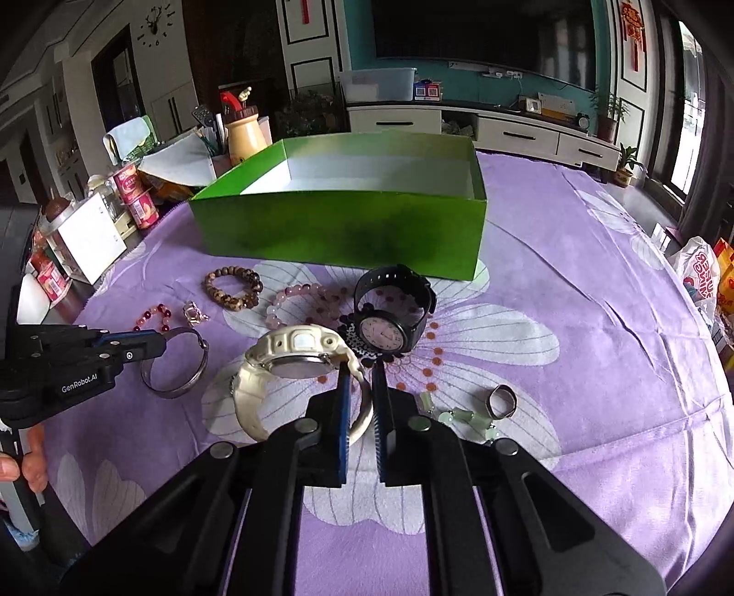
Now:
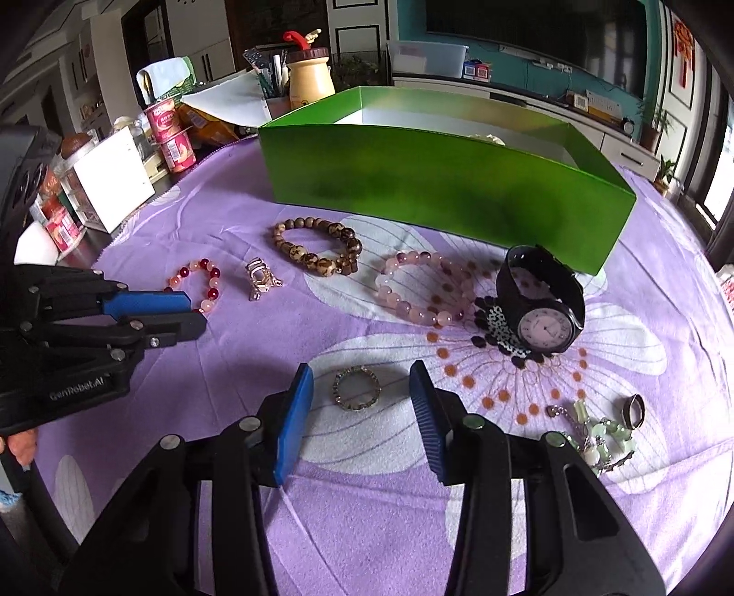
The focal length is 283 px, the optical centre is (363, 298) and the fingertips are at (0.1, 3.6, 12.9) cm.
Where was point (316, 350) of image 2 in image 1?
[223, 362]
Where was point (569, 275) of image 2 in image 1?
[424, 286]
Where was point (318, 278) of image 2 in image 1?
[231, 312]
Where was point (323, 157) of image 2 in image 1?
[237, 219]
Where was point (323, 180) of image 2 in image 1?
[241, 236]
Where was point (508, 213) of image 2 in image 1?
[387, 241]
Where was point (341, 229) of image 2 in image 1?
[249, 274]
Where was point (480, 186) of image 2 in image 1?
[359, 225]
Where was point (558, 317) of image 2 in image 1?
[385, 323]
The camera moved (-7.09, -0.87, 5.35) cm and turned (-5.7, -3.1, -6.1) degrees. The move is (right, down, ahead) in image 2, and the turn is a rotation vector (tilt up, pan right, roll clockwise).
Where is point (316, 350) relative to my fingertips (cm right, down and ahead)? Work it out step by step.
Same point in image 1: (223, 362)
Lens distortion: too large to triangulate
Depth by eye ≈ 14.1 cm
Right of the camera = (x - centre x) · depth / focal length = (316 - 363) · 14.1 / 283 = -2.3 cm
Down from the camera = (y - centre y) · depth / focal length = (350 - 298) · 14.1 / 283 = 2.6 cm
From the fingertips = (right, down, depth) - fingertips = (-2.3, 2.6, 14.1) - (0.1, 3.6, 12.9) = (-2.4, -1.0, 1.2) cm
Would the fingertips close on that exact spot? maybe
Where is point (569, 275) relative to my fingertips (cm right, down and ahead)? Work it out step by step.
Same point in image 1: (424, 286)
Lens distortion: too large to triangulate
Depth by eye ≈ 13.8 cm
Right of the camera ≈ 12.5 cm
Down from the camera ≈ -1.4 cm
From the fingertips = (right, down, depth) - fingertips = (12.5, -1.4, 13.8) - (0.1, 3.6, 12.9) = (12.4, -5.0, 0.9) cm
Would the fingertips close on that exact spot? no
